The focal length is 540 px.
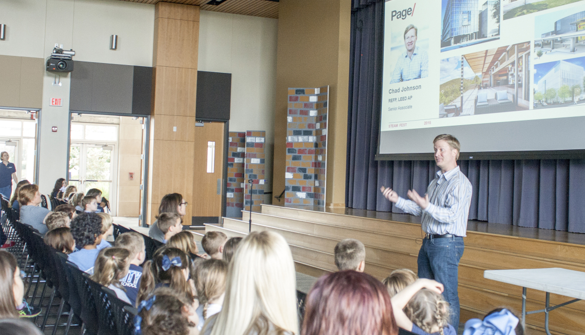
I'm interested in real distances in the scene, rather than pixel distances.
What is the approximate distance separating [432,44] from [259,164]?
15.1 feet

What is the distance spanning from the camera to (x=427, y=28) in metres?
6.85

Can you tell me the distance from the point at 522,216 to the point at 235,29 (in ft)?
24.0

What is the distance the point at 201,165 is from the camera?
10903 millimetres

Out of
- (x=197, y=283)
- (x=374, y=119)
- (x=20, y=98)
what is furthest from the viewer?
(x=20, y=98)

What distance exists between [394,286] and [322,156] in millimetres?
6218

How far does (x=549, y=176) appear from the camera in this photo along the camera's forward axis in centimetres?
543

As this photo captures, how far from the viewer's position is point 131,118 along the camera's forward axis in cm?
1387

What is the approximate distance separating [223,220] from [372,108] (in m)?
3.36

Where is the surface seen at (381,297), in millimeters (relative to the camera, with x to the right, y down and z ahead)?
(205, 301, 1241)

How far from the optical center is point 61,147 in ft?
33.0

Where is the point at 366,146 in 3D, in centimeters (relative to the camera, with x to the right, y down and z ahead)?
(112, -32, 815)

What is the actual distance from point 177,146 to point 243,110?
5.10ft

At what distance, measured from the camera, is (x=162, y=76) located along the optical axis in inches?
406

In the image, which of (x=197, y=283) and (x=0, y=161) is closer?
(x=197, y=283)

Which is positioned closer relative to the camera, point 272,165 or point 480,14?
point 480,14

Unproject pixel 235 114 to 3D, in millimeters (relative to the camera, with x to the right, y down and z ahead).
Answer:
(-1139, -1075, 11000)

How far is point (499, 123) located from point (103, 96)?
734 centimetres

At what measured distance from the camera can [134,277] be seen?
3.30m

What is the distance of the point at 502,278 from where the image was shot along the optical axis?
307cm

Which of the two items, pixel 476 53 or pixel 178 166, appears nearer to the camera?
pixel 476 53

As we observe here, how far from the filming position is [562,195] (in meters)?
5.30

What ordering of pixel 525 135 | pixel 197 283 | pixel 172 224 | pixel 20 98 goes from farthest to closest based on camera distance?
pixel 20 98 > pixel 525 135 > pixel 172 224 > pixel 197 283
